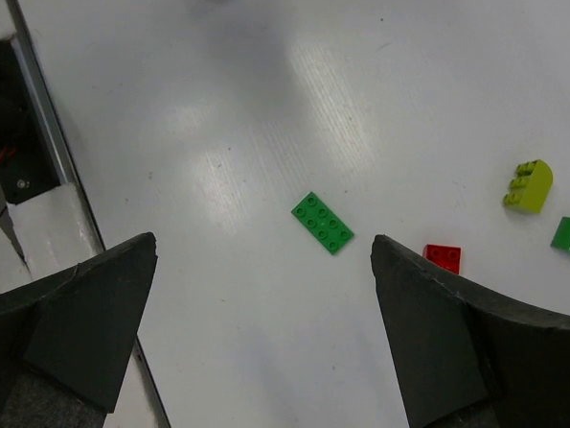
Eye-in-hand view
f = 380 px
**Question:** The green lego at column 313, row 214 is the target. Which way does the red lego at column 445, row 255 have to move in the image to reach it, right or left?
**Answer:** left

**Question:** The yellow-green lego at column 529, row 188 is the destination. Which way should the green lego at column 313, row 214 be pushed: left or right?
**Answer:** right

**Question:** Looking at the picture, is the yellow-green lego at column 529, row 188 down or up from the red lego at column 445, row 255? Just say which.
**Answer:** up

